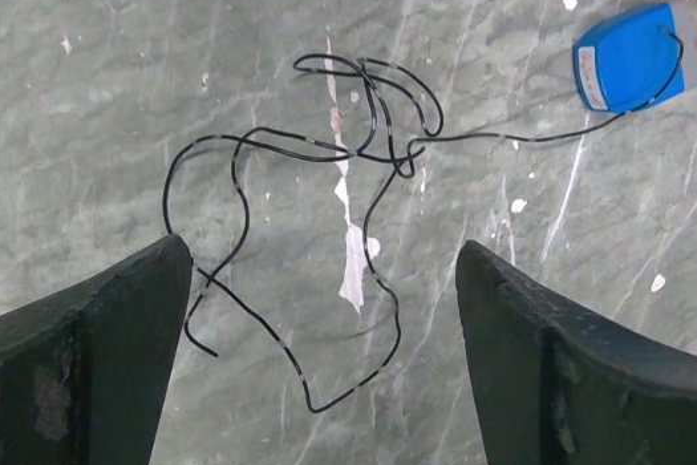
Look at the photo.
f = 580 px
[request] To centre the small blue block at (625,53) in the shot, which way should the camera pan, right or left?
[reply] Right
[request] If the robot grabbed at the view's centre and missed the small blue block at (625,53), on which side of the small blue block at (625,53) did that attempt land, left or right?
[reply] Left
